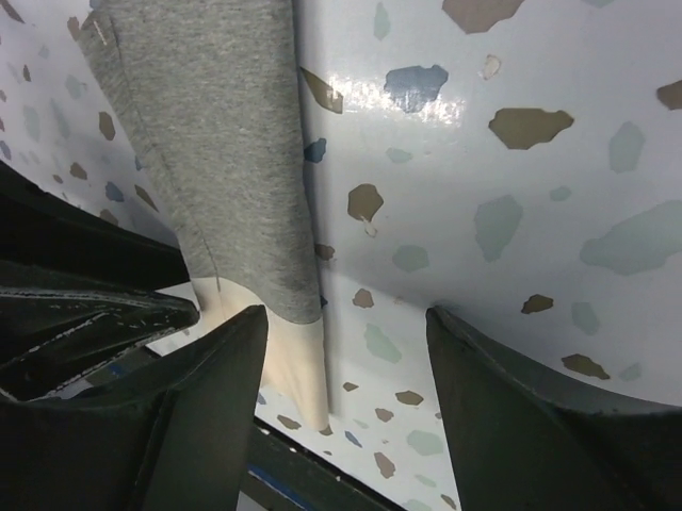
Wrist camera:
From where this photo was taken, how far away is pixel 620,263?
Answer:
4.3 inches.
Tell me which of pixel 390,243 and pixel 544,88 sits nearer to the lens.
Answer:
Pixel 544,88.
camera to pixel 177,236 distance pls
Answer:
7.9 inches.
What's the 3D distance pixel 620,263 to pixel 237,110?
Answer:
4.9 inches.
